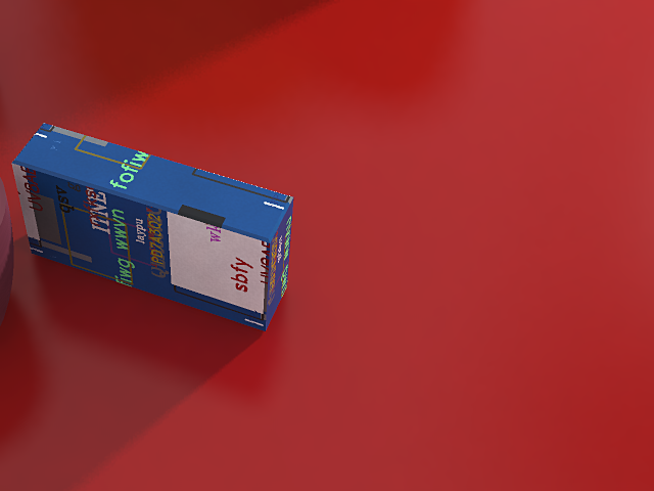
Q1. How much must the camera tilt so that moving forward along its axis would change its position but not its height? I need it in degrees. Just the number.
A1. 49

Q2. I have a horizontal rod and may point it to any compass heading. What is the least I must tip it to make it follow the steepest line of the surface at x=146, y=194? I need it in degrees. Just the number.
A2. 1

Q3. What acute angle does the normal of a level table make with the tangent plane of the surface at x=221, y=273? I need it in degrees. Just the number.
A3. 0

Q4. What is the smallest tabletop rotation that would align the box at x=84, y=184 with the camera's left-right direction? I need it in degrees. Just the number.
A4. 19

